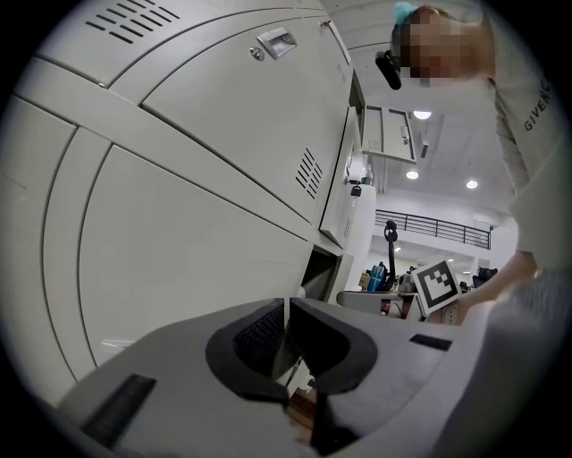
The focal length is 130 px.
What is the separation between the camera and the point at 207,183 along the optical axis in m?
0.098

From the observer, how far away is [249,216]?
0.136 metres

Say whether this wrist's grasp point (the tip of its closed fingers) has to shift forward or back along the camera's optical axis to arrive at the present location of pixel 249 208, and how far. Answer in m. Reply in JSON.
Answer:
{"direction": "forward", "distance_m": 0.025}

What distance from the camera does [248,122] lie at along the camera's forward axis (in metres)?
0.111

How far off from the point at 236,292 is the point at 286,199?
0.130m

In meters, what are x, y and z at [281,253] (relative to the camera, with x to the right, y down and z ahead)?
(-0.008, 0.035, 0.187)

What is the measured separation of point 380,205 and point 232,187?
271.29 inches

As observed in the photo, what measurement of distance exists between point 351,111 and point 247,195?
0.471 metres

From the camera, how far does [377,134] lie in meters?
0.520

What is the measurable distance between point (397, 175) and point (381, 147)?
19.394 feet

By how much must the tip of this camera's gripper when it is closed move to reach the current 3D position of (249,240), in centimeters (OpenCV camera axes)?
(-4.8, -4.1, 3.1)

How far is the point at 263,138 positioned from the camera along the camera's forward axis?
129mm

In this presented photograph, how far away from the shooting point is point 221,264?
11.8 cm

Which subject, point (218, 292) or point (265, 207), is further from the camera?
point (265, 207)

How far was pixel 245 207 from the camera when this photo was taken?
0.131 metres

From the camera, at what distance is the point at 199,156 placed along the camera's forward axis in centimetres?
8.7

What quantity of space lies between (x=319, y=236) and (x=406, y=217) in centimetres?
673.3

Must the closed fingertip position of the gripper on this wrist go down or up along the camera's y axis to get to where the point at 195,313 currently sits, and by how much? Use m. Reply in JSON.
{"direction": "down", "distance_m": 0.026}

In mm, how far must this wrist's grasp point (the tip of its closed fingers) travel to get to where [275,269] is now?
78

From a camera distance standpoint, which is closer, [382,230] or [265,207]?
[265,207]

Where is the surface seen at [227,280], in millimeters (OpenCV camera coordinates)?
(-60, 52, 126)

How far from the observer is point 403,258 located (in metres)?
4.503

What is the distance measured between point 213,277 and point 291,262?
0.412ft

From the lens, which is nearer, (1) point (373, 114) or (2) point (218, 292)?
(2) point (218, 292)

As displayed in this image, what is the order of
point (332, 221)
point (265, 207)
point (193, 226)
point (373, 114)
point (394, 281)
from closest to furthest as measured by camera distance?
point (193, 226)
point (265, 207)
point (332, 221)
point (373, 114)
point (394, 281)

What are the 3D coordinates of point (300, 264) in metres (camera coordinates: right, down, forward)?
(0.025, 0.064, 0.237)

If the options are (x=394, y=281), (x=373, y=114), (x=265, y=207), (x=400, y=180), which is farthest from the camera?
(x=400, y=180)
